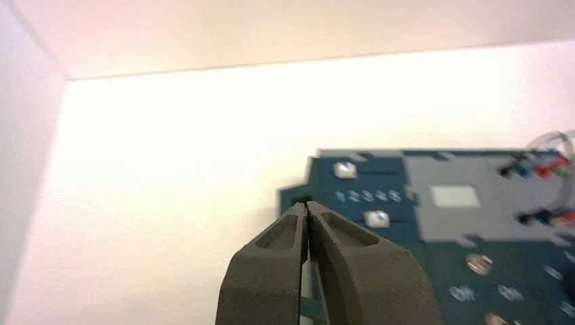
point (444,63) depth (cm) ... 54.1
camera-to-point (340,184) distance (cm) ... 32.3
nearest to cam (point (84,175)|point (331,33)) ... point (84,175)
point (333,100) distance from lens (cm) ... 49.2
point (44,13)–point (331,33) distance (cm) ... 41.7
